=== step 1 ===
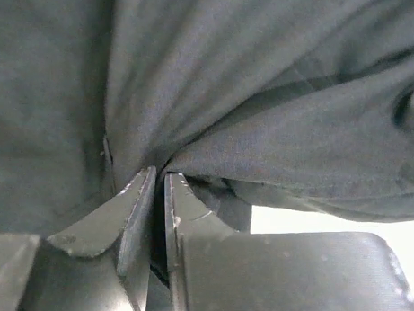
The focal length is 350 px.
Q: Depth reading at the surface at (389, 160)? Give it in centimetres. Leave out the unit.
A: 21.1
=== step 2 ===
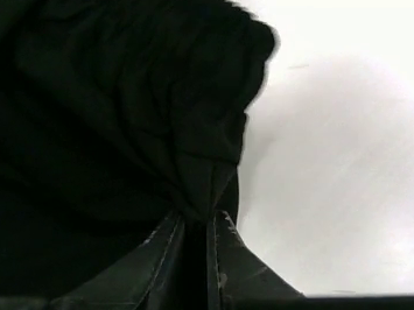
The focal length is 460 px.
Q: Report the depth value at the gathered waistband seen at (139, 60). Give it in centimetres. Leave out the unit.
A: 18.9
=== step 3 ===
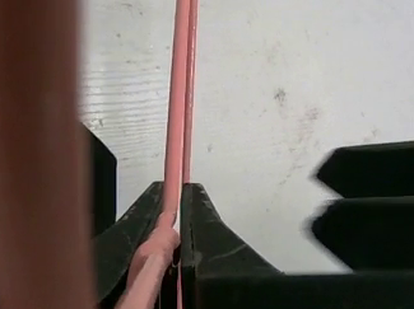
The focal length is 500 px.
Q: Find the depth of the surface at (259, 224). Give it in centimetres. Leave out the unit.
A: 30.4
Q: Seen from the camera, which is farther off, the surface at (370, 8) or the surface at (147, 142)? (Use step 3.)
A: surface at (370, 8)
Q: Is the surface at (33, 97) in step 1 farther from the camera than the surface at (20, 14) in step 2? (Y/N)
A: N
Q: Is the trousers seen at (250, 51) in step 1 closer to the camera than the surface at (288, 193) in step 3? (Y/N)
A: Y
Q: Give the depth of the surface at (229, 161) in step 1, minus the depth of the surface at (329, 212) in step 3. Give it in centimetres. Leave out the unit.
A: 3.6
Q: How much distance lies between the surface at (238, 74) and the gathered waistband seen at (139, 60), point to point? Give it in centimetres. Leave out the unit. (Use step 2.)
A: 4.1
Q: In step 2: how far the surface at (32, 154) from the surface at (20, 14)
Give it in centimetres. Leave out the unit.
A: 6.0
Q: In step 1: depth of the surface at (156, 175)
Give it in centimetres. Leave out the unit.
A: 14.6
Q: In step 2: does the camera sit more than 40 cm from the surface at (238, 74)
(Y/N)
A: N
